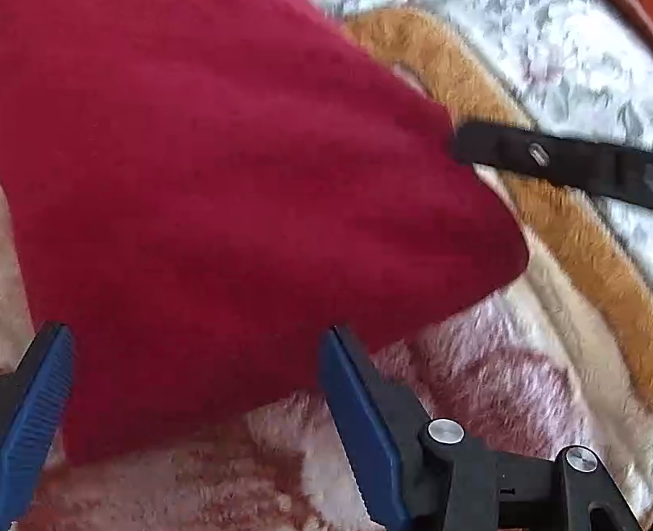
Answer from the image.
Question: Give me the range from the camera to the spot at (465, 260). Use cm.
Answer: approx. 17.9 cm

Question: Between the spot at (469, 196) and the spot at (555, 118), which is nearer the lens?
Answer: the spot at (469, 196)

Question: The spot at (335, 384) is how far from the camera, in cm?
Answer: approx. 11.3 cm

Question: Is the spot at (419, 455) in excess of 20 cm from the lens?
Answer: no

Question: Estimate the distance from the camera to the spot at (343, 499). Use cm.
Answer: approx. 17.6 cm

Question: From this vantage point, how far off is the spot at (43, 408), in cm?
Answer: approx. 8.3 cm

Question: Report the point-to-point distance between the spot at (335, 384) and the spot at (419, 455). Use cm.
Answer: approx. 3.5 cm

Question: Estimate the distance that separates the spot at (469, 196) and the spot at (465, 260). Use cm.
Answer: approx. 2.4 cm

